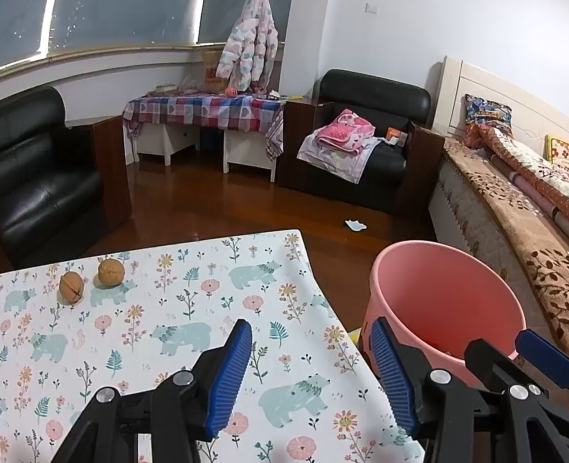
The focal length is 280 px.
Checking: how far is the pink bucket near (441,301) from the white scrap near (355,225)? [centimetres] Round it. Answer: 104 centimetres
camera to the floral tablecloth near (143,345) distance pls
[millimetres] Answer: 238 millimetres
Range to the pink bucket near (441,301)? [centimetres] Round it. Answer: 39 centimetres
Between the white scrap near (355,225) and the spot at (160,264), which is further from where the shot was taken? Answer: The white scrap near (355,225)
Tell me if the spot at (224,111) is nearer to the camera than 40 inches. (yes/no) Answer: No
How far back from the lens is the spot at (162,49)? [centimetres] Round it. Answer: 180 centimetres
